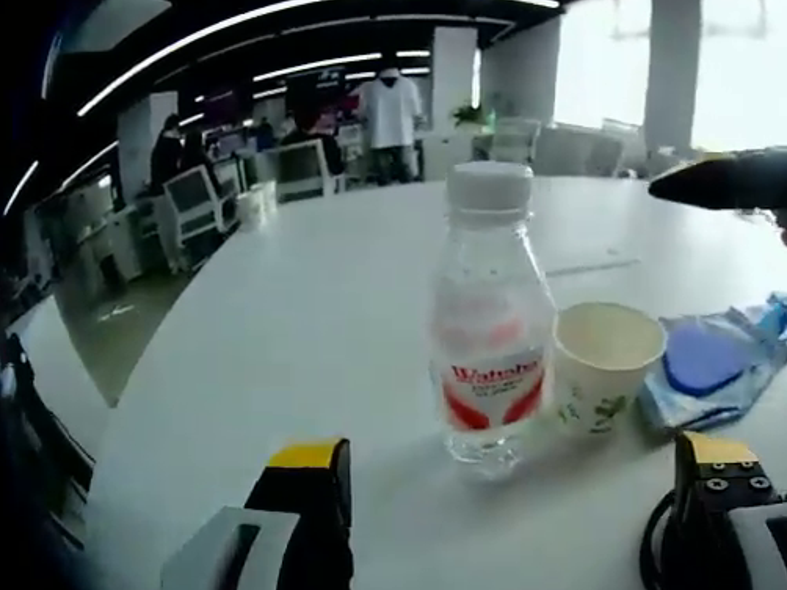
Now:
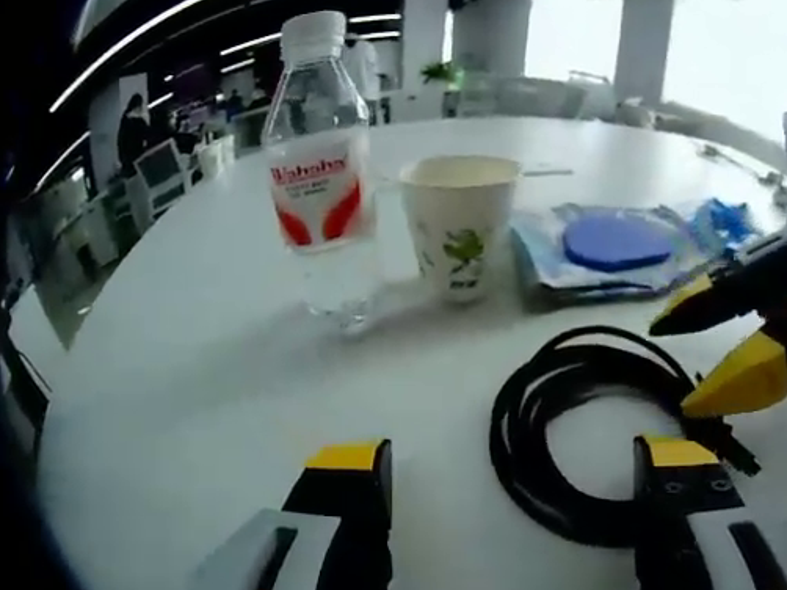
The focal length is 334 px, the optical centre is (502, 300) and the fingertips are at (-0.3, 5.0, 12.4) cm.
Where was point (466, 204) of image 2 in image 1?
[623, 378]
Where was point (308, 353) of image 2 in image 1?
[455, 498]
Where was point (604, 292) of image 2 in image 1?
[705, 421]
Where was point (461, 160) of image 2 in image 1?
[592, 310]
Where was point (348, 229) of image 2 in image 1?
[525, 414]
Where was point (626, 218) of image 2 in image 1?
[706, 329]
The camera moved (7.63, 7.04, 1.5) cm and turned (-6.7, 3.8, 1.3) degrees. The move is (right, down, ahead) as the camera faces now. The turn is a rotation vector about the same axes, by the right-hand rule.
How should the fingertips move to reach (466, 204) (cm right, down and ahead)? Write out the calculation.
Match in image 1: (623, 378)
Lens distortion: too large to triangulate
Depth by eye ≈ 16.4 cm
Right of the camera ≈ -1.8 cm
Down from the camera ≈ -4.9 cm
Offset = (right, down, depth) − fingertips = (-1.8, -4.9, 16.4) − (-0.3, 5.0, 12.4) = (-1.5, -9.9, 4.0) cm
Between the fingers? no
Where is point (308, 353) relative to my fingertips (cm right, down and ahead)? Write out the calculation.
Match in image 1: (455, 498)
Lens distortion: too large to triangulate
Depth by eye ≈ 16.9 cm
Right of the camera ≈ -11.4 cm
Down from the camera ≈ 3.1 cm
Offset = (right, down, depth) − fingertips = (-11.4, 3.1, 16.9) − (-0.3, 5.0, 12.4) = (-11.1, -1.9, 4.5) cm
Between the fingers? no
